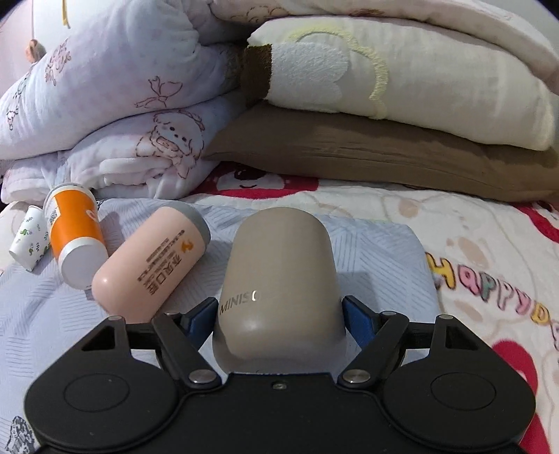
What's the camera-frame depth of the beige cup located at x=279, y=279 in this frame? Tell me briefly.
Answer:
Maybe 116mm.
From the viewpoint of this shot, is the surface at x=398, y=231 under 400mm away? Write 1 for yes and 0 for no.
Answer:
1
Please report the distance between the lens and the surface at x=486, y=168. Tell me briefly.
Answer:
Approximately 282mm.
